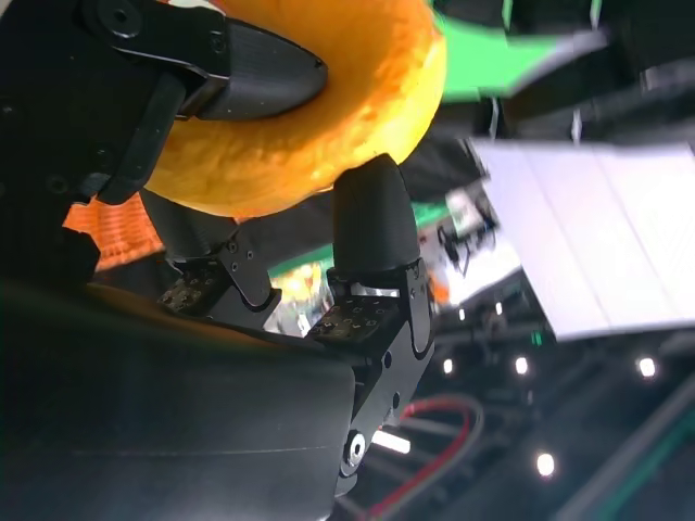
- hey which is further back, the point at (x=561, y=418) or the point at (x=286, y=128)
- the point at (x=561, y=418)
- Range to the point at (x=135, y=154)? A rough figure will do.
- It's about 64 millimeters away.
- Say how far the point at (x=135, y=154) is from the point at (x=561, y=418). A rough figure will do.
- I get 4277 millimeters.
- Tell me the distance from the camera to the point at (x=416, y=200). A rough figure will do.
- Around 1038 millimeters.
